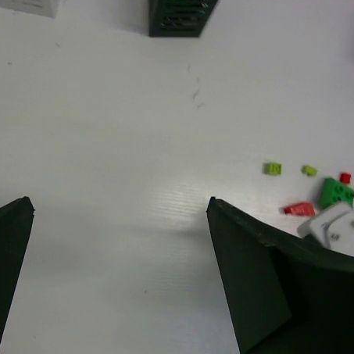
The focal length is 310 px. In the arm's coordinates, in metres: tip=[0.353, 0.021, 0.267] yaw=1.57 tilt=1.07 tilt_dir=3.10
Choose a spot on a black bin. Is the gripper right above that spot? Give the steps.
Black bin: at (180, 10)
Where the gripper would land: (113, 219)
Gap right in the image ≈ 0.083 m
Gap up in the image ≈ 0.252 m
Image right, in the arm's axes = (cos(yaw), sin(yaw)) = (cos(1.57), sin(1.57)) = (0.001, 1.000)
Image up, in the arm's axes = (-sin(yaw), cos(yaw)) = (-1.000, 0.001)
Move = gap right · image right + gap up · image up = 0.083 · (0.001, 1.000) + 0.252 · (-1.000, 0.001) = (-0.252, 0.083) m
Goal = tip + move = (0.353, 0.021) + (-0.252, 0.083) = (0.101, 0.104) m
Distance to move = √((-0.252)² + 0.083²) = 0.265 m
Lined up (within 0.02 m)? 0.265 ≥ 0.02, so no
